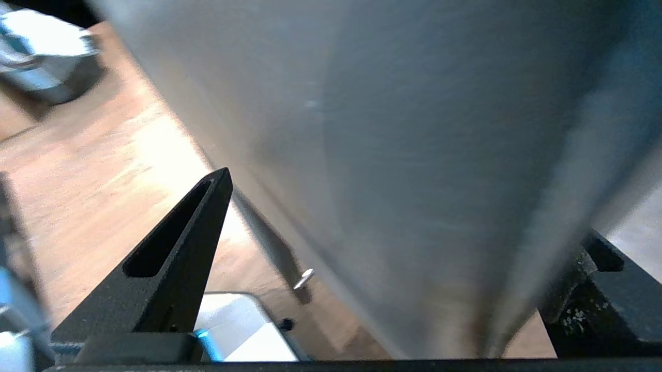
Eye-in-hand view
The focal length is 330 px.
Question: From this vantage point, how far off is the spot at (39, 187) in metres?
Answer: Approximately 1.22 meters

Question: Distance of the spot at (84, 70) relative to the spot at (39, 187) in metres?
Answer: Approximately 0.66 meters

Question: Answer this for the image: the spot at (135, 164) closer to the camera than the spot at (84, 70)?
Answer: Yes

